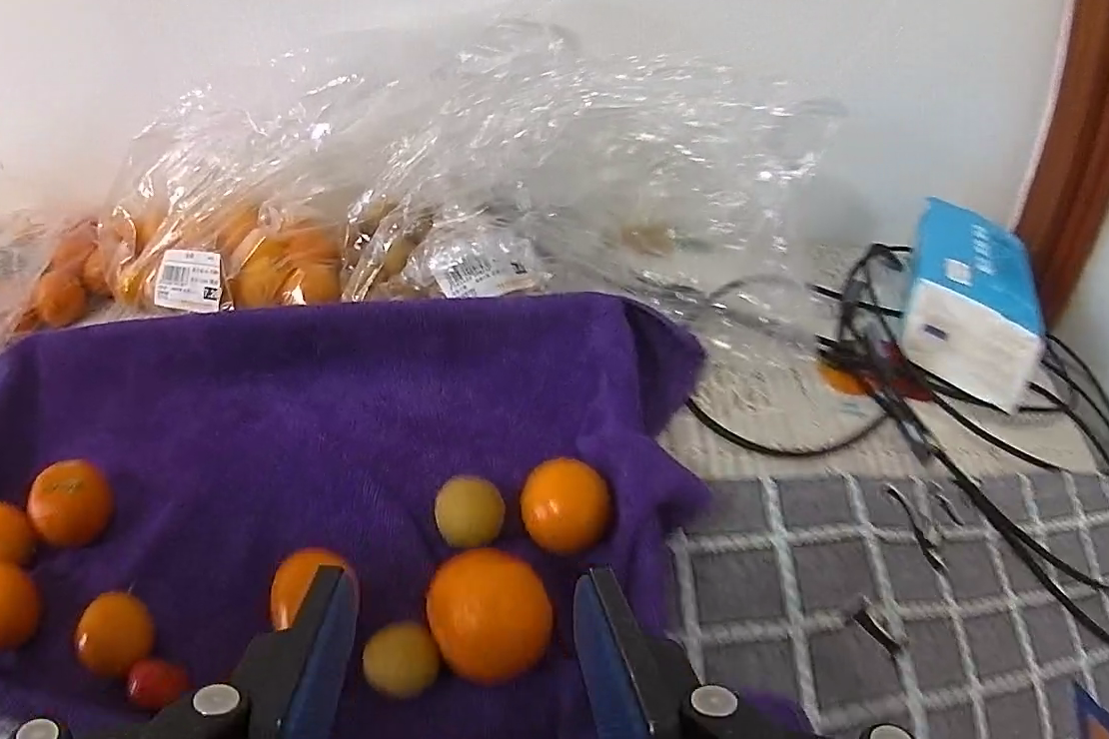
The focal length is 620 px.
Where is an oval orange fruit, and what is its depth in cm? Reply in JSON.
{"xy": [488, 606], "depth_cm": 18.5}
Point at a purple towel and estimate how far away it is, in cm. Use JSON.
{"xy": [243, 435], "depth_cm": 28.0}
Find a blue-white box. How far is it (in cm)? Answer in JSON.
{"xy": [970, 328], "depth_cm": 24.9}
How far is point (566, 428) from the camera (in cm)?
26.3
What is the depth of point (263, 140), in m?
0.32
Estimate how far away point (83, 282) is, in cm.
37.4
